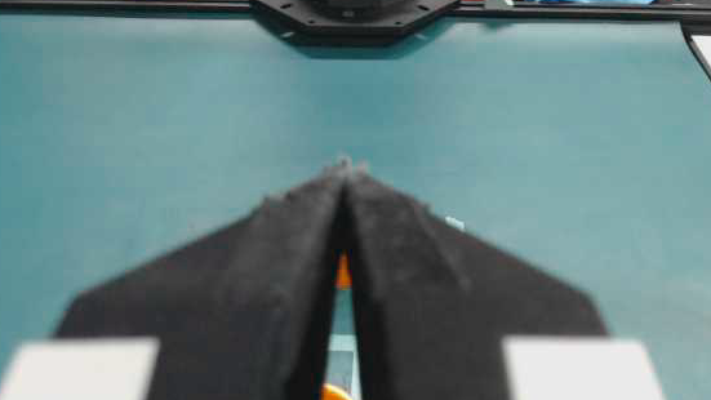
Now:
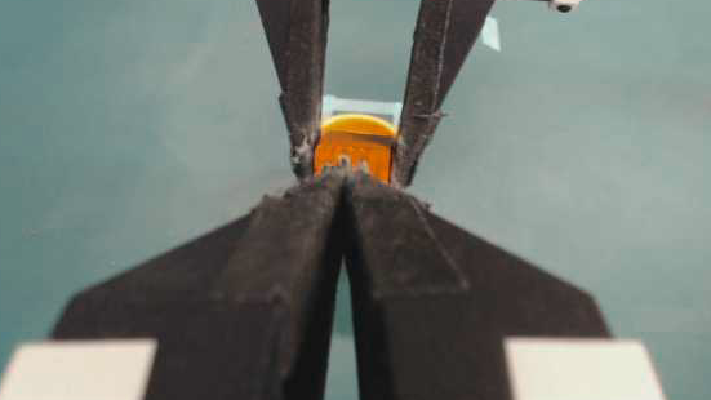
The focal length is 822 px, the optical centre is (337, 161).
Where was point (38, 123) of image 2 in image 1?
out of view
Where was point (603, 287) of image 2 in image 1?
out of view
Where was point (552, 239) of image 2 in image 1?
out of view
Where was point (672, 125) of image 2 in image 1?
[678, 356]
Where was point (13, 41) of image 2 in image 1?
out of view
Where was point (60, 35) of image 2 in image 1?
out of view
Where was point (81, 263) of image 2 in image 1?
out of view
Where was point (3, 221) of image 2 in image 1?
out of view
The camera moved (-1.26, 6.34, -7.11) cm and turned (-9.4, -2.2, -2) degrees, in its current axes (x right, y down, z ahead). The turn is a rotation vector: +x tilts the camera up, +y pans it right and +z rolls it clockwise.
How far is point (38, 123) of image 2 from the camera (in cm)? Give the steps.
Match in image 1: out of view, so can't triangulate
Depth by eye ≈ 51.4 cm
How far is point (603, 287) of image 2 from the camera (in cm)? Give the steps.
Match in image 1: out of view, so can't triangulate
Depth by eye ≈ 42.3 cm
